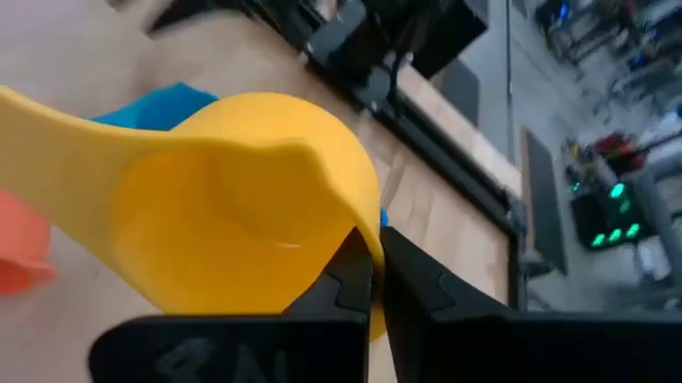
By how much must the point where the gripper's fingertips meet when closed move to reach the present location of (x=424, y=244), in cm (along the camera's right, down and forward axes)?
(9.5, 4.8, 32.2)

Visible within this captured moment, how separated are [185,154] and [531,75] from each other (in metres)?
4.89

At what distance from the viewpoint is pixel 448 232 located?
18.46 inches

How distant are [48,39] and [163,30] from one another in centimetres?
10.4

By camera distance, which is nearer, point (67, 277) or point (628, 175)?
point (67, 277)

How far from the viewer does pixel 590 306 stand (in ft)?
8.79

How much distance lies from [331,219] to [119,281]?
186 mm

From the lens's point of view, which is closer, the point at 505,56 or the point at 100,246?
the point at 100,246

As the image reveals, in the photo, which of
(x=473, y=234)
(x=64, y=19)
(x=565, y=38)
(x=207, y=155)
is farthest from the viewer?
(x=565, y=38)

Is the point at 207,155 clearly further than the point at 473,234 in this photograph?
No

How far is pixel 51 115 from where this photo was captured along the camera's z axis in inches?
3.36

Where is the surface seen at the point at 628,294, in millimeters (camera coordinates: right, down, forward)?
(2602, 932, 3092)

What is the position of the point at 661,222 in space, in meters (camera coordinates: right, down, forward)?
(2.688, 0.266, 2.867)

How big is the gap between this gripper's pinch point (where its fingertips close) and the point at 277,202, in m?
0.05

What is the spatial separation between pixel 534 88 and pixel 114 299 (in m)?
4.64

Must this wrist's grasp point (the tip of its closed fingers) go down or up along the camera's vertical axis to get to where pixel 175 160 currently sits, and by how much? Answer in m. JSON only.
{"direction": "up", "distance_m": 0.029}

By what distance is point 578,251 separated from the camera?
9.798 ft

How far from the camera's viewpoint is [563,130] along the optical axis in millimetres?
3949

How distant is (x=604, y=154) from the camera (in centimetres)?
372.8

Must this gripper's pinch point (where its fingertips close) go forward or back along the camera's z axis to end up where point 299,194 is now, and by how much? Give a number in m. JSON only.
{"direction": "forward", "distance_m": 0.022}

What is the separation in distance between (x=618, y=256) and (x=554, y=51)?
10.599 ft

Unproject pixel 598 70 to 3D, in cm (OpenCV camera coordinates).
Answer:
(348.5, -162.5, 462.0)

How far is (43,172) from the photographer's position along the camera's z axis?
9.3 cm

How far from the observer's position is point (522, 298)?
0.48m

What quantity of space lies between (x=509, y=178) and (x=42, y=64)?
67.5 centimetres

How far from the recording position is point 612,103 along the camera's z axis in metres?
4.48

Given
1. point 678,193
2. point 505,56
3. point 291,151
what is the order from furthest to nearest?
1. point 505,56
2. point 678,193
3. point 291,151
